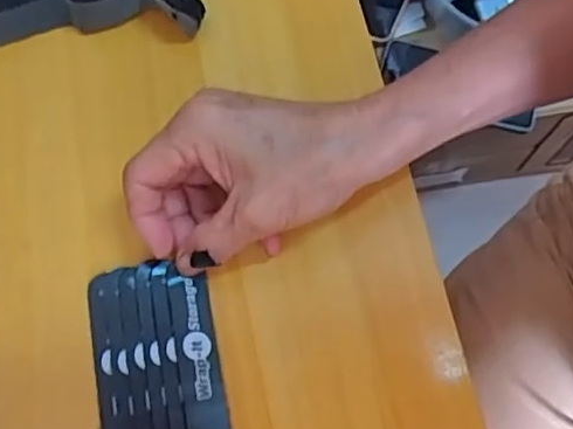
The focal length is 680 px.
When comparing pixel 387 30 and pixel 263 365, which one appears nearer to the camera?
pixel 263 365

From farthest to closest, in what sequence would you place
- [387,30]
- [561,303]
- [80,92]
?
1. [387,30]
2. [561,303]
3. [80,92]

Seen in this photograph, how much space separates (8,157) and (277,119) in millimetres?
154

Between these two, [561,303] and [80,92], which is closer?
[80,92]

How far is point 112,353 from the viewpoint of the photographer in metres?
0.314

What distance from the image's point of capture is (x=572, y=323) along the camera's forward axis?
40.2cm

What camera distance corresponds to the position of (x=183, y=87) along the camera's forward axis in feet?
1.227

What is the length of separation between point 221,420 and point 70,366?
2.91 inches

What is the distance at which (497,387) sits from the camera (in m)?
0.388

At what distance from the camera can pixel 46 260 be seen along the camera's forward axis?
0.327m

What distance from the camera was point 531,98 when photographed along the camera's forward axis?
330 millimetres

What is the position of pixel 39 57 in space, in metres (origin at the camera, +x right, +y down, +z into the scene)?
(-0.138, -0.087, 0.371)

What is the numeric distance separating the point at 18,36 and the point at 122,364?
0.192m

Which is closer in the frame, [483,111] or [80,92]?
[483,111]

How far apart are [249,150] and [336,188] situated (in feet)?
0.132

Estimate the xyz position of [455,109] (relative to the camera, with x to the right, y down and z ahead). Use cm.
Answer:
(7.4, -4.6, 30.5)

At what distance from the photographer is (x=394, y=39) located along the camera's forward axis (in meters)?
0.758

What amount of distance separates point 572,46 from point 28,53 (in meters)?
0.279

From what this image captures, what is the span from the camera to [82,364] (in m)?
0.312

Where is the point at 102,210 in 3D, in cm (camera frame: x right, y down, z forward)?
(-9.2, -0.2, 33.7)

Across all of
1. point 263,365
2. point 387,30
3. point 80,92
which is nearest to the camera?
point 263,365

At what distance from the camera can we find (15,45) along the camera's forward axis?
371mm

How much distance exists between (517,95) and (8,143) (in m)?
0.255
